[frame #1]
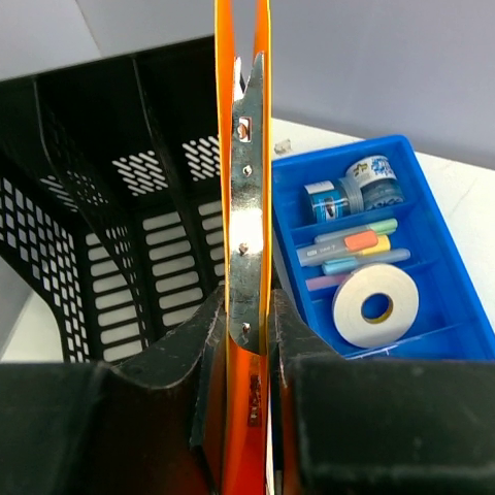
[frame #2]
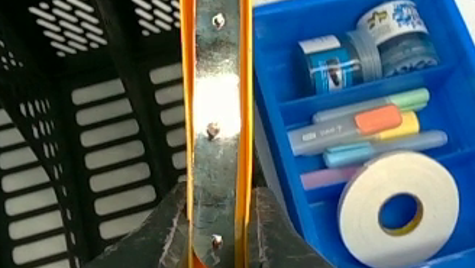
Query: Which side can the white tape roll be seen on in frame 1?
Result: right
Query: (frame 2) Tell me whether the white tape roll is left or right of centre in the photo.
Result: right
